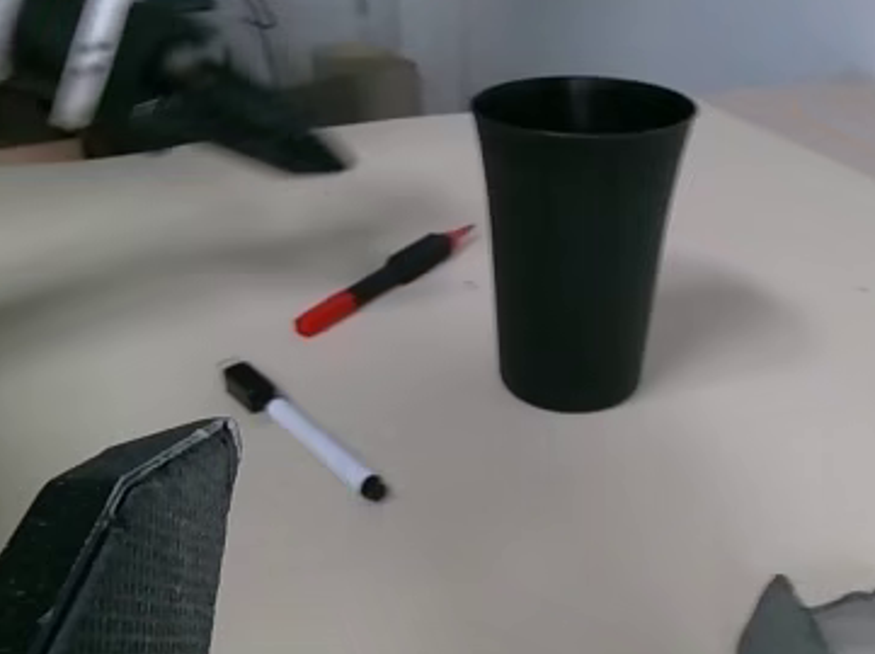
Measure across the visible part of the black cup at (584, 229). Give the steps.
Real span ≈ 13.4 cm
Edge pixels: (584, 78), (584, 410)
Apparent span = 410 − 78 = 332 px
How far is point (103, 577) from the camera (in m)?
0.07
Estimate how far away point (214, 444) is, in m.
0.09
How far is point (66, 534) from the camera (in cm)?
7.0
